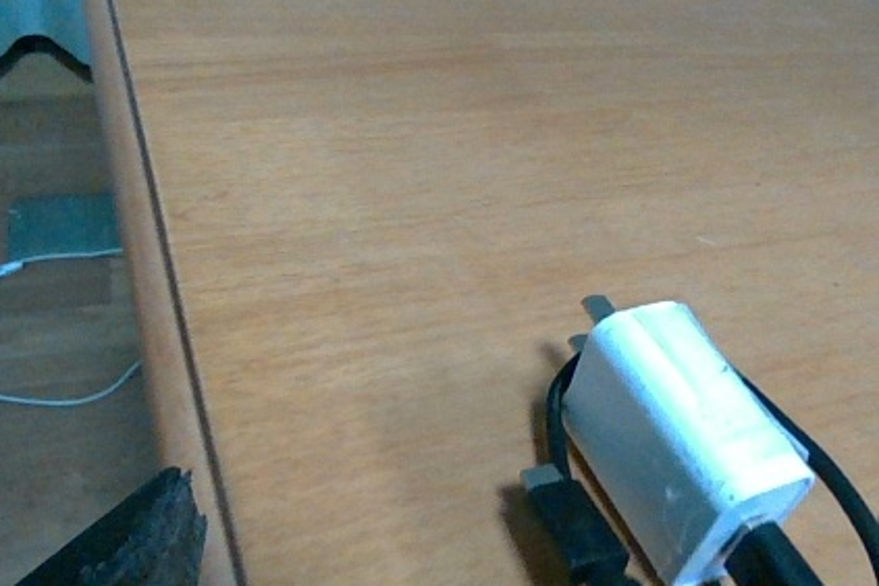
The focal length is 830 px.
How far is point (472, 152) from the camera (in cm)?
29.1
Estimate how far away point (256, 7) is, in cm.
34.8
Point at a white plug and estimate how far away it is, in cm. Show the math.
Position in the image: (684, 449)
Edge pixels: (590, 335), (743, 529)
Span in pixels = √((743 − 590)² + (529 − 335)²) = 247 px
Actual span ≈ 5.0 cm
Depth = focal length × actual span ÷ span in pixels = 830 × 5.0 ÷ 247 = 16.8 cm
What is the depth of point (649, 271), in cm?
25.7
